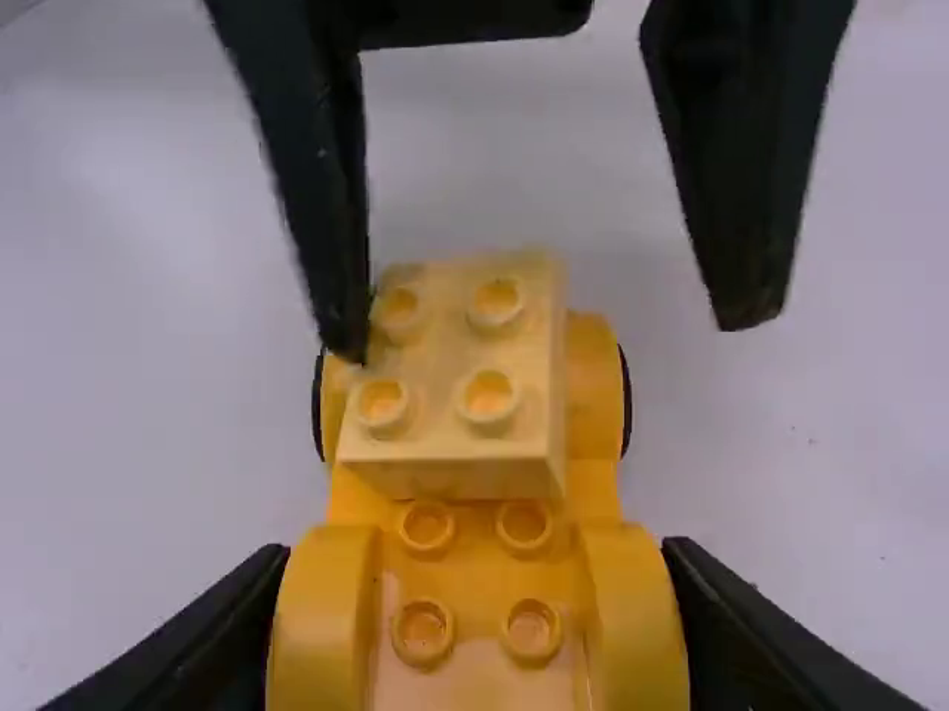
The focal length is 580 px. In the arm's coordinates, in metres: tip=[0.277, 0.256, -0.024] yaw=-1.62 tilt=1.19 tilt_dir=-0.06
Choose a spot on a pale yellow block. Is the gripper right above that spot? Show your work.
Pale yellow block: pixel (452, 371)
Where the gripper would land: (480, 575)
Offset right in the image ≈ -0.004 m
Offset up in the image ≈ 0.023 m
Image right, in the arm's axes = (cos(yaw), sin(yaw)) = (cos(-1.62), sin(-1.62)) = (-0.049, -0.999)
Image up, in the arm's axes = (-sin(yaw), cos(yaw)) = (0.999, -0.049)
Move = offset right × image right + offset up × image up = -0.004 × (-0.049, -0.999) + 0.023 × (0.999, -0.049) = (0.023, 0.003) m
New position = tip + move = (0.277, 0.256) + (0.023, 0.003) = (0.300, 0.259) m
Length of the move = √(0.023² + 0.003²) = 0.023 m
Lined up (within 0.02 m)? 0.023 ≥ 0.02, so no
